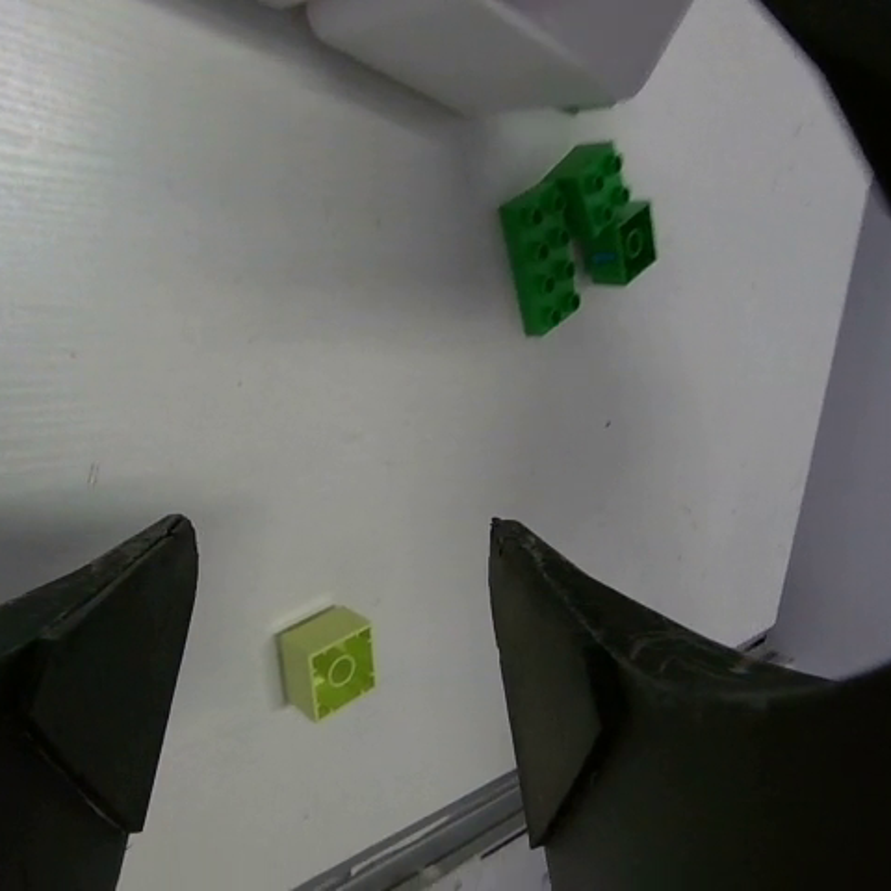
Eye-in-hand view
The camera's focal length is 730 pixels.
<question>What width must the gripper clear to close on the green brick located at <329, 672>? Roughly is fine.</question>
<answer>~4 cm</answer>
<question>How far away does the green brick located at <329, 672> sit from the point where this was shot? Roughly is fine.</question>
<answer>~28 cm</answer>
